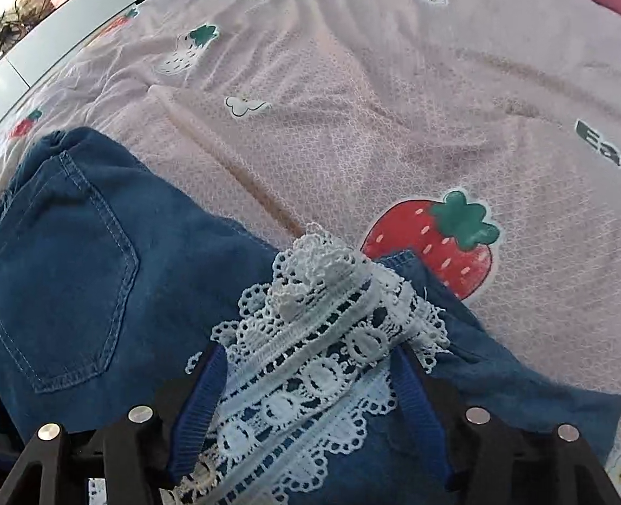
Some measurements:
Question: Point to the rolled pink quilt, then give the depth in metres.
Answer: I can't answer that: there isn't a rolled pink quilt in the photo.

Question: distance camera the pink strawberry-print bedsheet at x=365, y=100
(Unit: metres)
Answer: Depth: 0.19 m.

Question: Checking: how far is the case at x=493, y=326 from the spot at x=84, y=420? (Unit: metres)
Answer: No case in view, so I can't say.

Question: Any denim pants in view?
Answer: yes

